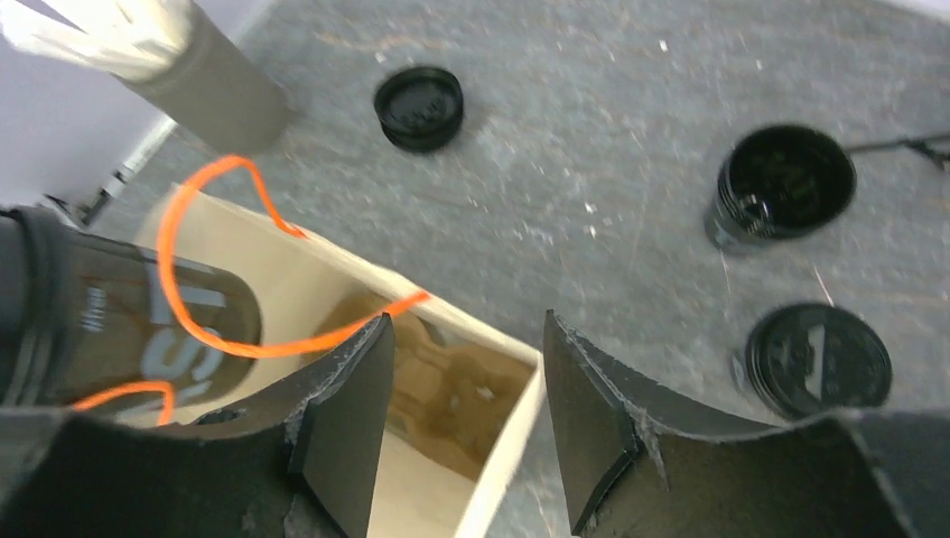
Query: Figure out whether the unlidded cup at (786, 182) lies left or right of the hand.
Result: right
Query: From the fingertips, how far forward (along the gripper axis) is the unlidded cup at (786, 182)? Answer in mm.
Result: 232
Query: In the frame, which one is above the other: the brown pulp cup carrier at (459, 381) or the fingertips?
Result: The fingertips.
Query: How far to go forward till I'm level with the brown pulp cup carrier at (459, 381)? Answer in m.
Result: 0.12
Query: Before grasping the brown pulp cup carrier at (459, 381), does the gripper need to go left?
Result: Yes.
